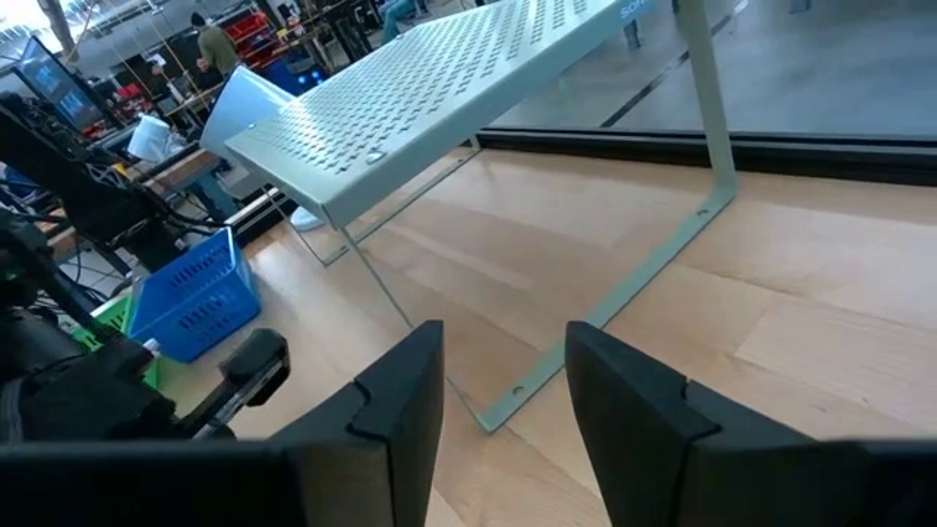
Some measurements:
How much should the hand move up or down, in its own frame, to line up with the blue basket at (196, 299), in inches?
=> 5.2 inches down
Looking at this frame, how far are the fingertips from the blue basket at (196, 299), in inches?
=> 16.7 inches
